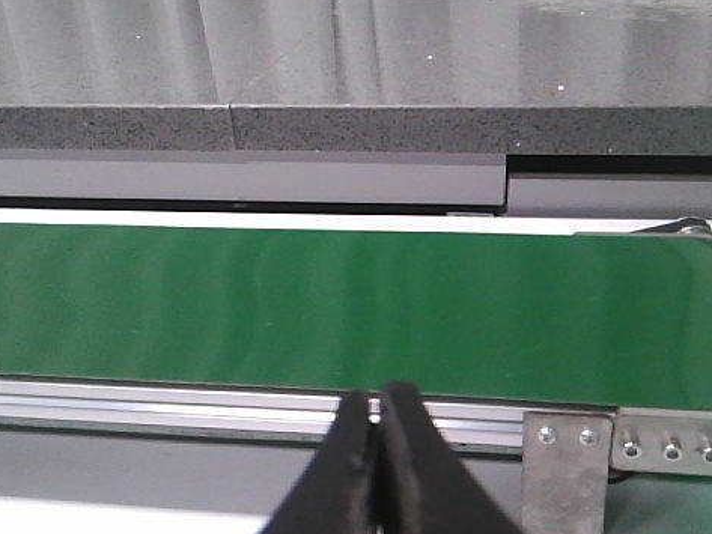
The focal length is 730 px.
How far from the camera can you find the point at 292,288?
384mm

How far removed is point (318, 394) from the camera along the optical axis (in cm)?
31.0

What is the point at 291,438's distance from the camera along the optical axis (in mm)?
330

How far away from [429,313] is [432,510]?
277 mm

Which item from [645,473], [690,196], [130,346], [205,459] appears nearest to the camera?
[645,473]

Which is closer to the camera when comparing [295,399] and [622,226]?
[295,399]

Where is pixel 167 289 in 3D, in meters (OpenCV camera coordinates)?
(-0.099, 0.012, 0.393)

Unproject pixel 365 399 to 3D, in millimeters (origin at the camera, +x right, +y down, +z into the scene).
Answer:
(1, 20, 114)

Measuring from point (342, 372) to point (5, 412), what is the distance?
0.500 feet

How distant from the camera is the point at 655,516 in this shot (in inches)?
12.86

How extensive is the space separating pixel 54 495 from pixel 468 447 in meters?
0.199

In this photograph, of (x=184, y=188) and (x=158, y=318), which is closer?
(x=158, y=318)

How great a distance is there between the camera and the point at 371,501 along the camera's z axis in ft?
0.275

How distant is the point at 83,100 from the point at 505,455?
0.481 m

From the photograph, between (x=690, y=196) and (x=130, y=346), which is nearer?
(x=130, y=346)

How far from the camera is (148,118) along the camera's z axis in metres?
0.609

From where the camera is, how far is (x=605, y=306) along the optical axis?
0.349m

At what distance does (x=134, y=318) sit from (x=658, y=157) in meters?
0.416

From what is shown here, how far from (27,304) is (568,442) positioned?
27.4cm

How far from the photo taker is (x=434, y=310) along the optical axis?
14.03 inches

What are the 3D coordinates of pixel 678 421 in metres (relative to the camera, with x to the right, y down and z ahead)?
(0.121, 0.058, 0.277)

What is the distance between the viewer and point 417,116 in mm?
572

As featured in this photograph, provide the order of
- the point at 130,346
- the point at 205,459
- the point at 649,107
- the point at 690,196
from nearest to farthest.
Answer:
the point at 130,346, the point at 205,459, the point at 649,107, the point at 690,196
